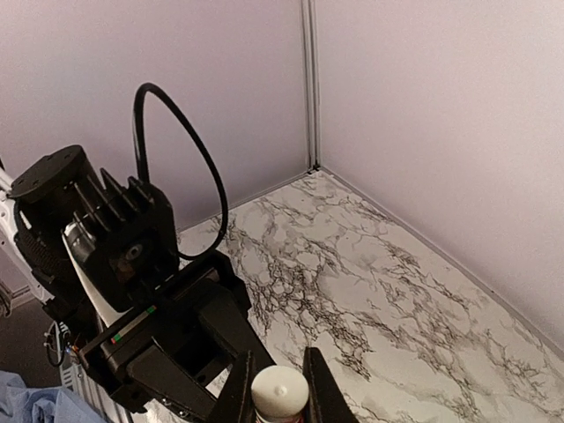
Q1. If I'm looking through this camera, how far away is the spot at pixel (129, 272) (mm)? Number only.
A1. 97

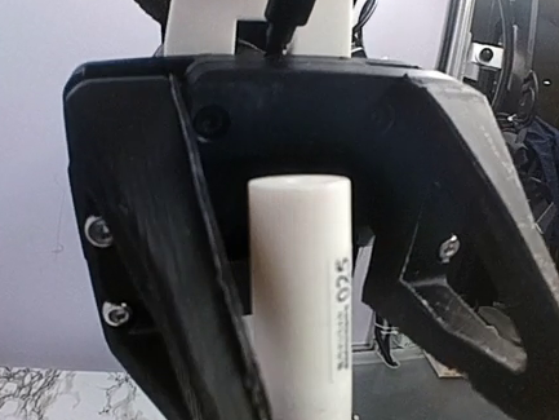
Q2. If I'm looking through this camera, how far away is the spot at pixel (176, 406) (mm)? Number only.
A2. 69

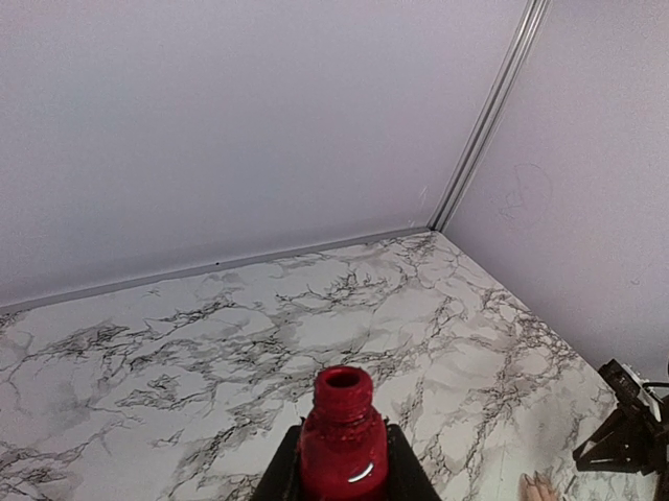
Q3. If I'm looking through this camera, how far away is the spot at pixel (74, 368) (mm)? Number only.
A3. 286

